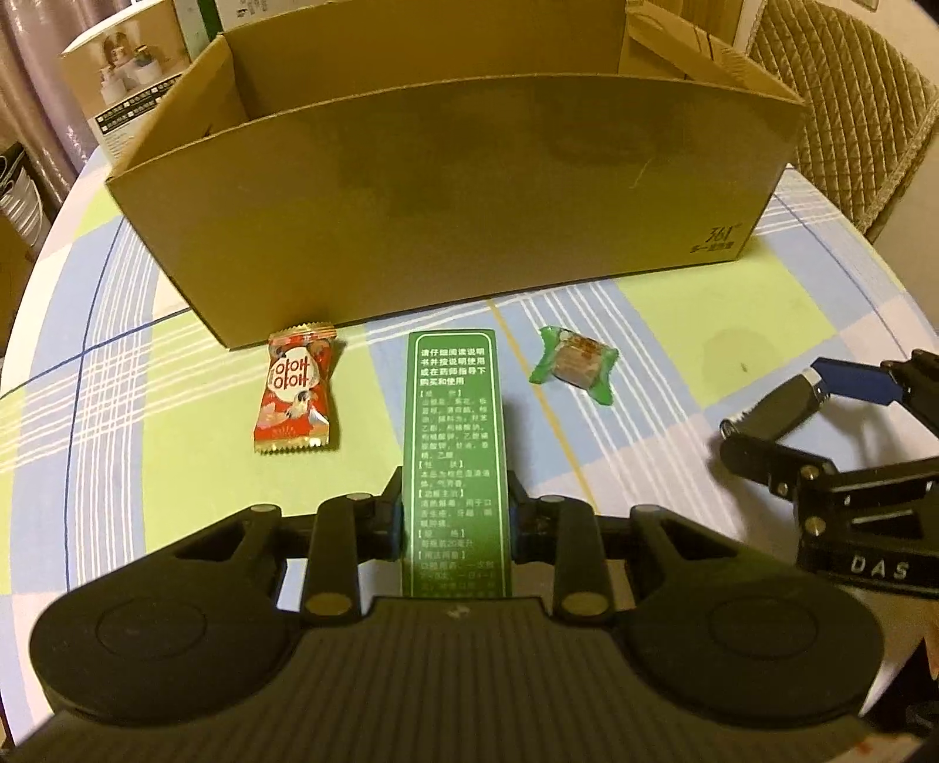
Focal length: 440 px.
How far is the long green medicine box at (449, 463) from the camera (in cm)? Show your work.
Actual span ≈ 3.0 cm
Edges: (403, 464), (506, 463)
Span in the image = √((506 − 403)² + (464 − 463)²) = 103 px
Distance from the camera = focal length × actual span / span in the image = 440 × 3.0 / 103 = 12.8 cm
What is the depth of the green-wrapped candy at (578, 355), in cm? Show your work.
Actual span ≈ 2.4 cm
Edges: (570, 384), (585, 336)
Span in the image = √((585 − 570)² + (384 − 336)²) = 50 px
Distance from the camera = focal length × actual span / span in the image = 440 × 2.4 / 50 = 21.1 cm
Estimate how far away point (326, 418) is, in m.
0.196
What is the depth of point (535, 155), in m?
0.160
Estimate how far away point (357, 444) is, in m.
0.202
